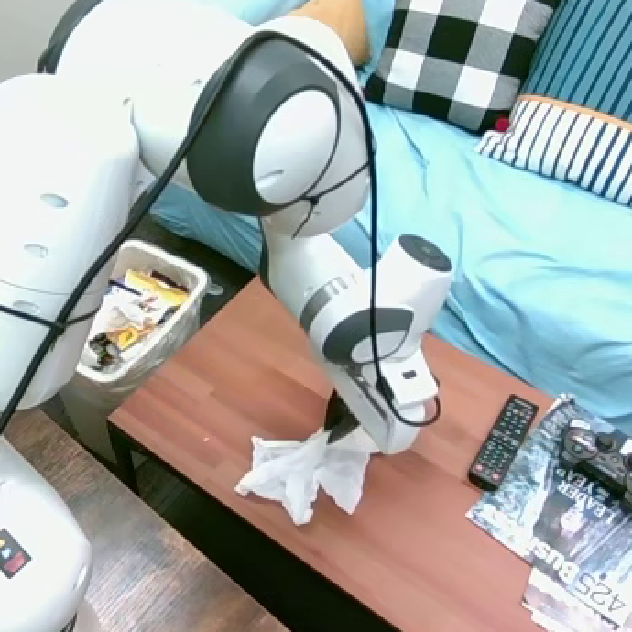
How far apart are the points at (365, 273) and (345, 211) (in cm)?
20.9
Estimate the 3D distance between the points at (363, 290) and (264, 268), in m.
0.125
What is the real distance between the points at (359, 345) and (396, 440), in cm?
17.7
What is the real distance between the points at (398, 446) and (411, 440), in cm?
1.9
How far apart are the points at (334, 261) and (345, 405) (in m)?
0.263
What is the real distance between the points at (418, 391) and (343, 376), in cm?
12.2
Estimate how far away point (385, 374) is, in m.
0.843
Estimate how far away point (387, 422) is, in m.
0.873
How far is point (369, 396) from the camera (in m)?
0.899
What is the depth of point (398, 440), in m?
0.865
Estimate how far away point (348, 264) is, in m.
0.791
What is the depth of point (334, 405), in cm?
98.1
